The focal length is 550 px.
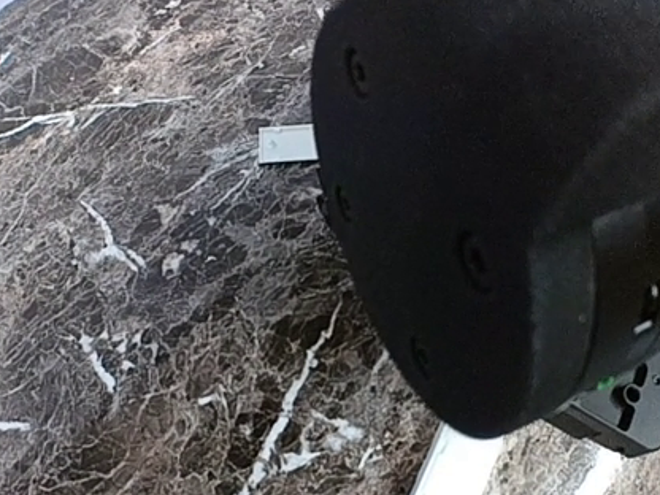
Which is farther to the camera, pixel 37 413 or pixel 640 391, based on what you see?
pixel 37 413

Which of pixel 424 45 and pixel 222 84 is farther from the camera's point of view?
pixel 222 84

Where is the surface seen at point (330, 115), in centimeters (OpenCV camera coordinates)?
(0.0, -1.8, 7.3)

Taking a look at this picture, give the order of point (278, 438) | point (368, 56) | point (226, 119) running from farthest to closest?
point (226, 119), point (278, 438), point (368, 56)

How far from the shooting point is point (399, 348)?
7.9 cm

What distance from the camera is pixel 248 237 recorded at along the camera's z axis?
31.2cm

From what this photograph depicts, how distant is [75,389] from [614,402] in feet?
0.844

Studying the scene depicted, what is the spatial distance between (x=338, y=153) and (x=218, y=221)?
0.825ft

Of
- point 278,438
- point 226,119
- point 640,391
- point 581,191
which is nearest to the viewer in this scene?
point 581,191

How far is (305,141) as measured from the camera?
346 mm

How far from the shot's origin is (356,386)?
27.0 cm

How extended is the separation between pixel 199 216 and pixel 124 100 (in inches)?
4.90

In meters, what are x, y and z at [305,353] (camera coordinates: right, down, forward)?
(-0.013, 0.055, 0.278)

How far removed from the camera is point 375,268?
0.078 meters

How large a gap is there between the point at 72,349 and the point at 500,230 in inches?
11.31

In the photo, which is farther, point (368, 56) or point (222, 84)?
point (222, 84)

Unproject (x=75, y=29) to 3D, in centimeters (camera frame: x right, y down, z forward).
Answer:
(-22.1, -19.4, 41.7)

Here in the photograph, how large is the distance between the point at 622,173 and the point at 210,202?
0.305 m

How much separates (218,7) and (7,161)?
8.27 inches

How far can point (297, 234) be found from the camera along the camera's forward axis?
313mm

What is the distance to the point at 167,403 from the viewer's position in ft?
0.865

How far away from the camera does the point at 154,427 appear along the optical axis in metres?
0.257

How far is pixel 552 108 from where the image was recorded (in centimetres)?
3.4
